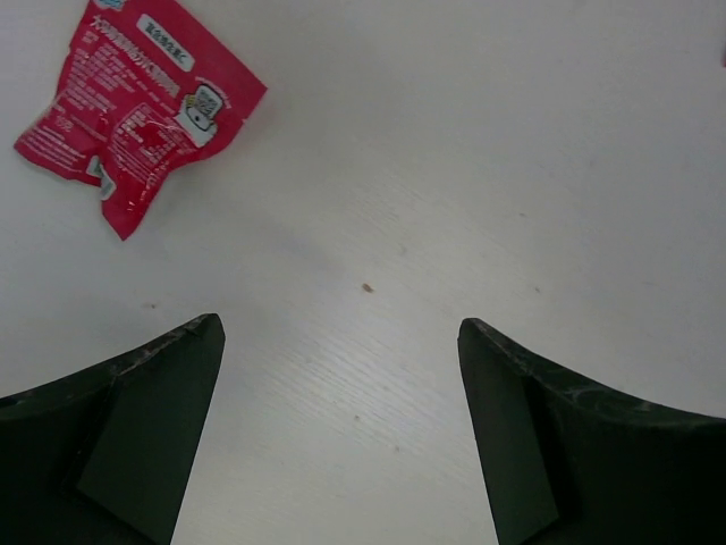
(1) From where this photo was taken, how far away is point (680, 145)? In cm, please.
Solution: 27.0 cm
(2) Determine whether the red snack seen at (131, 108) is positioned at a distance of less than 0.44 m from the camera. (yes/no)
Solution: Yes
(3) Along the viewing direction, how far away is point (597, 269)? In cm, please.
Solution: 27.6 cm
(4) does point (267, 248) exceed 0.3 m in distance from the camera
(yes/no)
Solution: No
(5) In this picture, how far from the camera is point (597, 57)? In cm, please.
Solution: 25.4 cm
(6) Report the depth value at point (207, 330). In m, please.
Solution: 0.137 m
